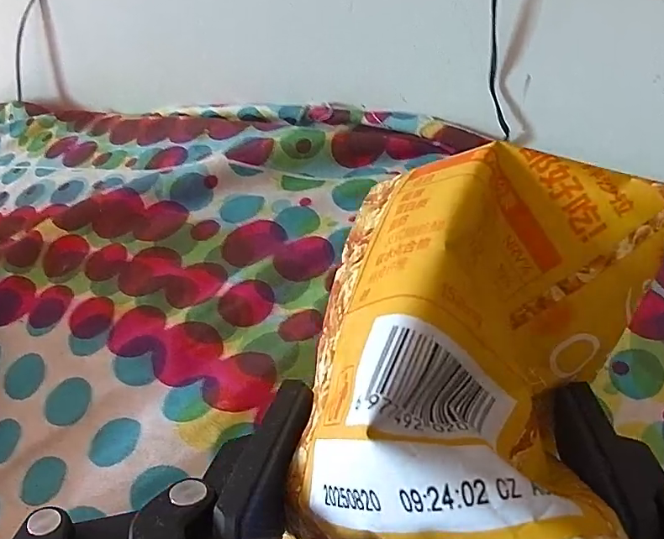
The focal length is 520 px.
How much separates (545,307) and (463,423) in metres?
0.036

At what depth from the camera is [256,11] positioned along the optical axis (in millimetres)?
283

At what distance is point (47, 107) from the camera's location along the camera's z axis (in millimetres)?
414

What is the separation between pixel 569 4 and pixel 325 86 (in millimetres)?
150

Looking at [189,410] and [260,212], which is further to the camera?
[260,212]

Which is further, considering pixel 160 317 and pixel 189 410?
pixel 160 317

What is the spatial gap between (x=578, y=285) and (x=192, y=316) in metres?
0.168

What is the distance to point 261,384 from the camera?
0.194 meters

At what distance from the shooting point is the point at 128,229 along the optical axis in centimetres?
27.1

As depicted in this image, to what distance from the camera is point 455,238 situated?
0.088m

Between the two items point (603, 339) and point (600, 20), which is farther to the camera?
point (600, 20)

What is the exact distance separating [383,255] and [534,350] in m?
0.039

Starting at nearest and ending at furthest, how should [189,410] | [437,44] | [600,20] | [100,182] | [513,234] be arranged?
[513,234], [189,410], [600,20], [437,44], [100,182]

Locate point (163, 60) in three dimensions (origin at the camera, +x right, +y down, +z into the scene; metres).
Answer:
(-0.125, -0.145, 0.333)

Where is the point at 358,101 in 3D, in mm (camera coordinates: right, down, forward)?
(14, -101, 300)

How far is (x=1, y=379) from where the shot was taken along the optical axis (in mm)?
206

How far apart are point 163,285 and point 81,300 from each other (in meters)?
0.046

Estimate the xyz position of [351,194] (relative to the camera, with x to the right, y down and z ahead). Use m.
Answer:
(0.010, -0.039, 0.270)

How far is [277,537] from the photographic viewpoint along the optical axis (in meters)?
0.087

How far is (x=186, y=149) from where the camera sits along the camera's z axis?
30.9 centimetres

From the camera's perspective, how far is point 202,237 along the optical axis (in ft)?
0.854

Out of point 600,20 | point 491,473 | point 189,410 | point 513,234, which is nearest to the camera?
point 491,473

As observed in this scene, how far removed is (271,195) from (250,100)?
0.301 feet
